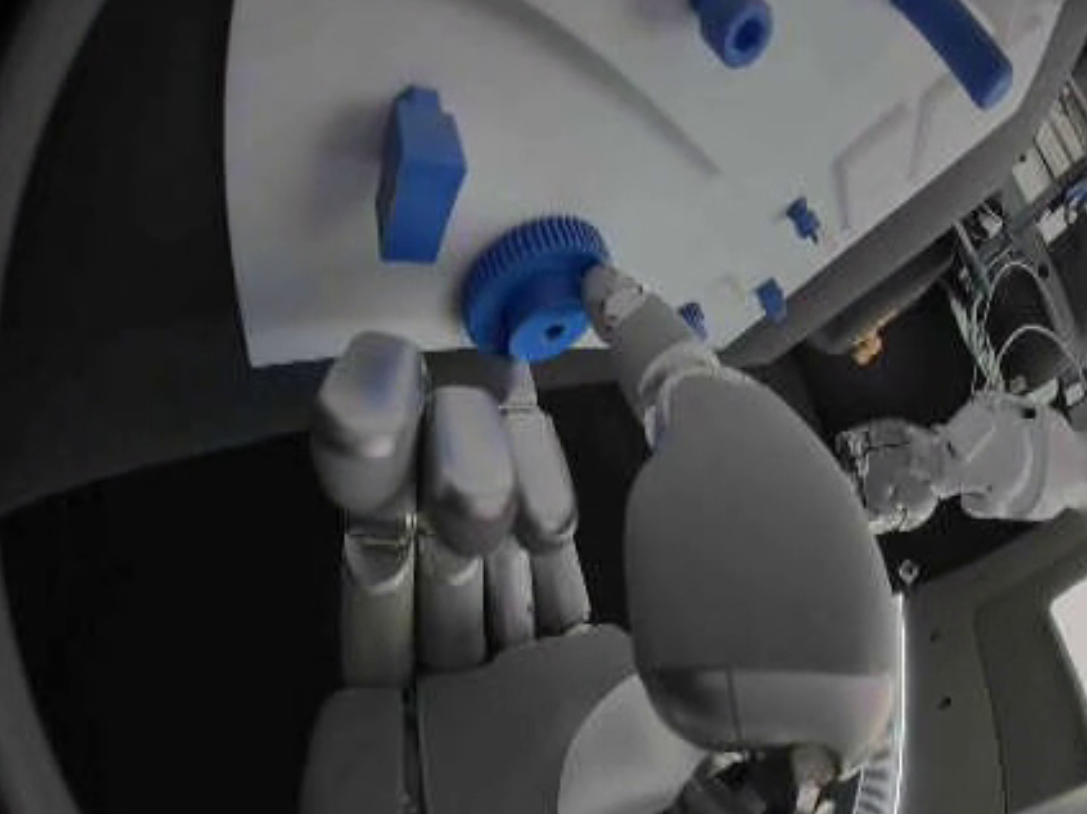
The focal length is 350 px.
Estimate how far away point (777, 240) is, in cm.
18.8
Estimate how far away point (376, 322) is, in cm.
10.9
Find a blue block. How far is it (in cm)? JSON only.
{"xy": [417, 175], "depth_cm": 4.9}
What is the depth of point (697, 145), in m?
0.090
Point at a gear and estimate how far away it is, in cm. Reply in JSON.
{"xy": [528, 288], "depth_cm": 12.0}
